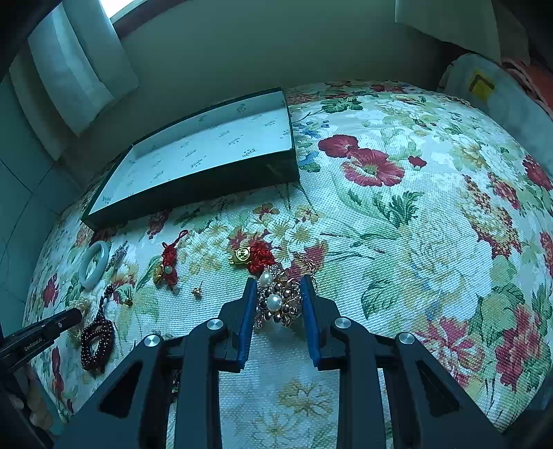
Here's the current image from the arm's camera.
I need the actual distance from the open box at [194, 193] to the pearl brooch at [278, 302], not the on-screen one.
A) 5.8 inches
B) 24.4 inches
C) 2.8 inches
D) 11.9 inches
A
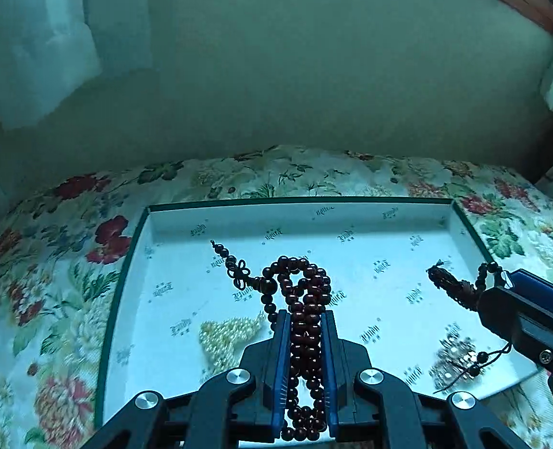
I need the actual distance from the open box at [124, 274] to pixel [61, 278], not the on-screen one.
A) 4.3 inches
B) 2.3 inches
A
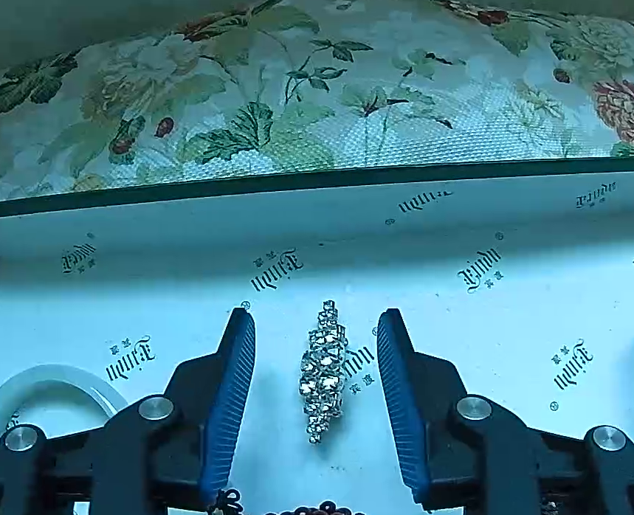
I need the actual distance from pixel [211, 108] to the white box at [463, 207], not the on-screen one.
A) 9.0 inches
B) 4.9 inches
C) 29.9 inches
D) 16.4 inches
B
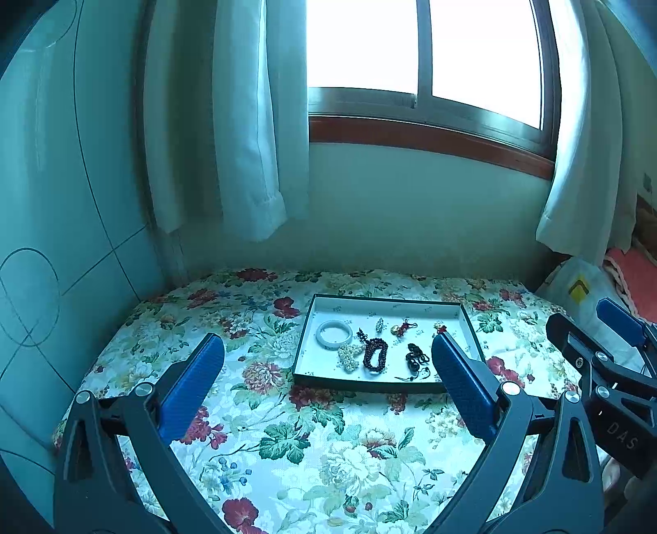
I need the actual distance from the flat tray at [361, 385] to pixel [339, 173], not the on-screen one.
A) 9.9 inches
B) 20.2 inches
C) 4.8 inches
B
